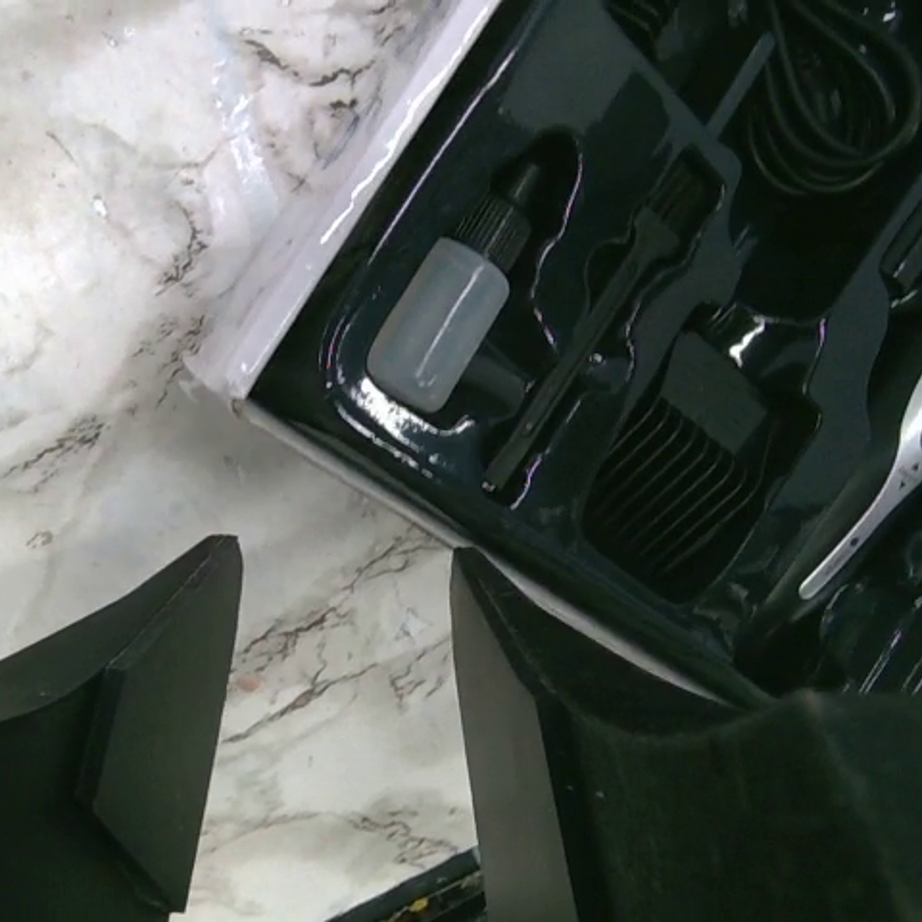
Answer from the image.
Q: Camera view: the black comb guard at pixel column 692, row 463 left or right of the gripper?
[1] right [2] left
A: [1] right
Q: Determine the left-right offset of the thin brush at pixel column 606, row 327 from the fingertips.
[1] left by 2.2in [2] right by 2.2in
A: [2] right by 2.2in
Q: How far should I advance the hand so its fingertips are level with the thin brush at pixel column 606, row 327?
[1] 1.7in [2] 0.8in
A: [1] 1.7in
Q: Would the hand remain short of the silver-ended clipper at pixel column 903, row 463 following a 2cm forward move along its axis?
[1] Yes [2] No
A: [1] Yes
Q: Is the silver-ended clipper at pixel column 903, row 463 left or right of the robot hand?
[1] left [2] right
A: [2] right
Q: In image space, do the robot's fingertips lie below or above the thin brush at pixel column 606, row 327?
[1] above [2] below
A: [2] below
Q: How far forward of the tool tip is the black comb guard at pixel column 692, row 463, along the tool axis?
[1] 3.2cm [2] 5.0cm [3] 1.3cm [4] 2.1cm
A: [1] 3.2cm
